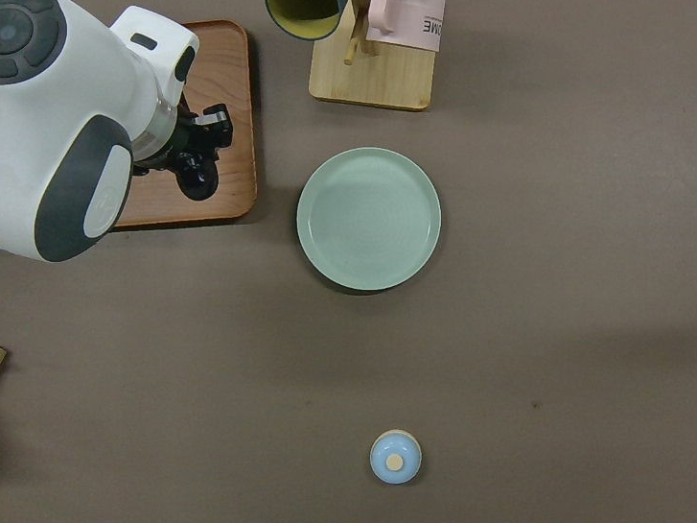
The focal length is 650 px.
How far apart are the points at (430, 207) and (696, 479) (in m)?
0.48
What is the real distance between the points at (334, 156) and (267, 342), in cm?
25.6
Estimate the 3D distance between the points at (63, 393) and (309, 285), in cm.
34.1
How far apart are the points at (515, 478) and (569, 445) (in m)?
0.08
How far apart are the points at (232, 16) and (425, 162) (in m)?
0.33
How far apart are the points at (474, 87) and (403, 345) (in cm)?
35.6
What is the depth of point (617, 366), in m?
0.84
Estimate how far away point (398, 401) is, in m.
0.84
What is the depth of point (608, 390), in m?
0.84
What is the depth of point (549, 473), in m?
0.83
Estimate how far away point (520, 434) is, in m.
0.84
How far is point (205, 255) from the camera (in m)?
0.85
